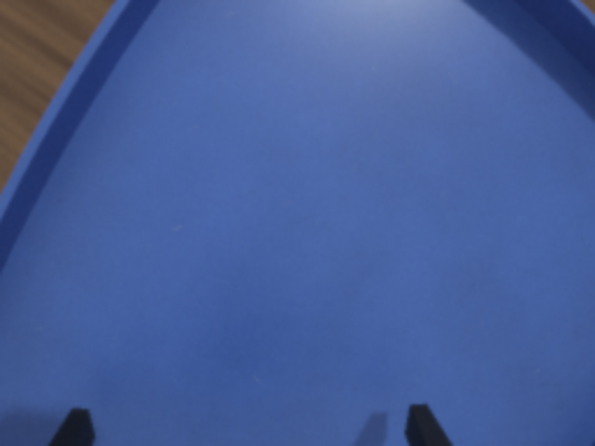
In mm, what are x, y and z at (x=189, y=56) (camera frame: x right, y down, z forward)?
(-32, -50, 140)

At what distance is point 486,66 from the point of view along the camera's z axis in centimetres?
15.3

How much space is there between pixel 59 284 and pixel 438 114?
13.2 centimetres

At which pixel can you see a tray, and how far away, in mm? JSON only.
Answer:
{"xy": [328, 235], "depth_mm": 153}

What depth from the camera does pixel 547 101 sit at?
0.157 metres

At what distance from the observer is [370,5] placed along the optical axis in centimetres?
14.5

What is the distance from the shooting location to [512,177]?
15.9 centimetres

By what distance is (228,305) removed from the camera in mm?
151

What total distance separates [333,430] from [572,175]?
126mm

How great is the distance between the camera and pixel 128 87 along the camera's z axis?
13.9 centimetres

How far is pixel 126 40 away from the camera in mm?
132

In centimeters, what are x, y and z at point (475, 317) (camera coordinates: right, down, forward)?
(6.2, 3.2, 16.3)

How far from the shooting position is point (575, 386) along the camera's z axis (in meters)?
0.175
